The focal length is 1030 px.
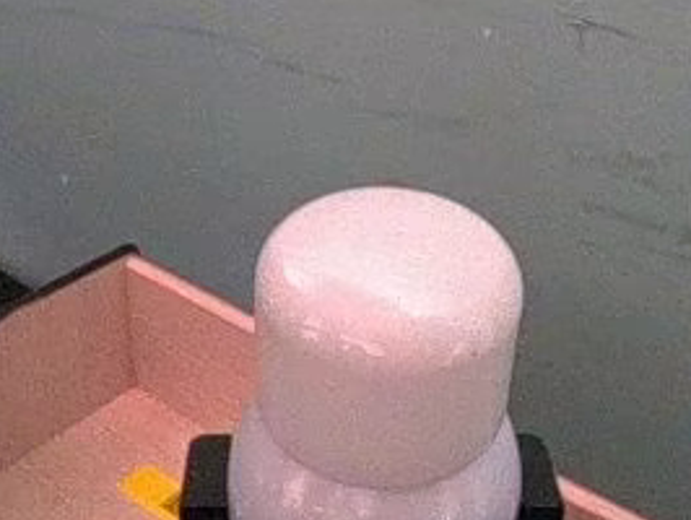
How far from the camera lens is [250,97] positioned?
41.3 cm

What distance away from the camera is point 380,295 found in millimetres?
116

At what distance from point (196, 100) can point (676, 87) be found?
0.211 m

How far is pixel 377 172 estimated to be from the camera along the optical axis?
1.275ft

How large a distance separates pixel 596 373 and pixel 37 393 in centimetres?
19.0

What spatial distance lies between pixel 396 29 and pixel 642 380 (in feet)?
0.481

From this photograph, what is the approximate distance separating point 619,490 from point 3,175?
0.363m

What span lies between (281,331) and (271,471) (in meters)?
0.023

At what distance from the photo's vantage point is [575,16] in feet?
1.019

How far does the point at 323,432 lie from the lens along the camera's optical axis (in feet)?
0.406

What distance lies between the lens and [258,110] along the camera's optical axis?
41.3 cm

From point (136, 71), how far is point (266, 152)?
78 mm

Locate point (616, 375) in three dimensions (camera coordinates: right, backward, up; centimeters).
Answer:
(9.3, -36.0, -3.9)

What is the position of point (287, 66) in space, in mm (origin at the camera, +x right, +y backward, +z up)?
(-23, -394, 76)

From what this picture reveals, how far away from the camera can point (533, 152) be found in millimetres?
341

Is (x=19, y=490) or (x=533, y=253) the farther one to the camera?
(x=533, y=253)

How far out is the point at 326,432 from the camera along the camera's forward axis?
124 mm

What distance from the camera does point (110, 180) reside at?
0.498m

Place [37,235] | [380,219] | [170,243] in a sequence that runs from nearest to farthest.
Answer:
[380,219], [170,243], [37,235]

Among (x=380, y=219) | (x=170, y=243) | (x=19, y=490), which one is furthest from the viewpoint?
(x=170, y=243)

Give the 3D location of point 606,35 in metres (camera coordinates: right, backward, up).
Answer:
(0.079, -0.307, 0.068)

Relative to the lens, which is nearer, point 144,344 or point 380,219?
point 380,219

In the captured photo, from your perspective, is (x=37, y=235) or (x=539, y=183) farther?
(x=37, y=235)
